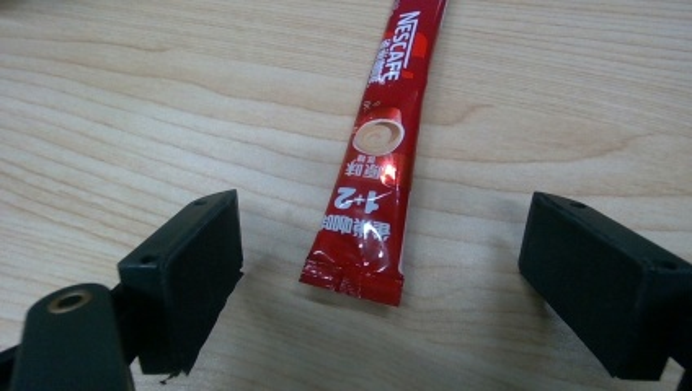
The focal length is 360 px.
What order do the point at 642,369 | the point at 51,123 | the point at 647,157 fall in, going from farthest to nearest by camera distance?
the point at 51,123 > the point at 647,157 > the point at 642,369

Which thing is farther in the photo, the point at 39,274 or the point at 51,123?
the point at 51,123

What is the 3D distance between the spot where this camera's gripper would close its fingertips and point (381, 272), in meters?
0.02

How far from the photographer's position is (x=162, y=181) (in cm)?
12.1

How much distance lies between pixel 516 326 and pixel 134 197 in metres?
0.12

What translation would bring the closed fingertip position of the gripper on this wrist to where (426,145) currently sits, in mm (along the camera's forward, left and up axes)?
(11, -19, 24)

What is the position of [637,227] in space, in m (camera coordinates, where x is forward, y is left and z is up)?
(0.106, -0.088, -0.010)

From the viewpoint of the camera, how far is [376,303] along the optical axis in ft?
0.33

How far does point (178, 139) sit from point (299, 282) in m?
0.07

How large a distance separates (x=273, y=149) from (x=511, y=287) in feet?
0.29

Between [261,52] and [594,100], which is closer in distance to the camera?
[594,100]

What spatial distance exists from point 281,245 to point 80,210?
0.230 ft

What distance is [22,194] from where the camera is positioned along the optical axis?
12.2 cm

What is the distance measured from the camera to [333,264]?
0.10 metres

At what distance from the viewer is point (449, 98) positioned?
0.13m

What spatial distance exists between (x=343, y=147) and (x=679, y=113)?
119 millimetres

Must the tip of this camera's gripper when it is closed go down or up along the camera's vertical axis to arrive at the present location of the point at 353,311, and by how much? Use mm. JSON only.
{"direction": "down", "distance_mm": 26}

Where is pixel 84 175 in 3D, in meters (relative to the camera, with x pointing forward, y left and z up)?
(0.125, 0.093, 0.007)

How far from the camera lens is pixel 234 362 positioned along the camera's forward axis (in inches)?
3.67

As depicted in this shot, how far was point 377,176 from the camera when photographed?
0.10m

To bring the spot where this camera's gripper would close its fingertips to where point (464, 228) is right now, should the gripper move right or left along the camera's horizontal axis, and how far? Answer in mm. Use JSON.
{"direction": "right", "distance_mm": 27}

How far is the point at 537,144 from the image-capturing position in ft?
0.40

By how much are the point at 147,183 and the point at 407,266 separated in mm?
91

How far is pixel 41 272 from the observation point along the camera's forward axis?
0.11 metres

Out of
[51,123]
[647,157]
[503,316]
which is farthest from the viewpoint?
[51,123]

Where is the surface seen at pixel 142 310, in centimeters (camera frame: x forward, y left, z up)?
(6.2, 3.6, -2.0)
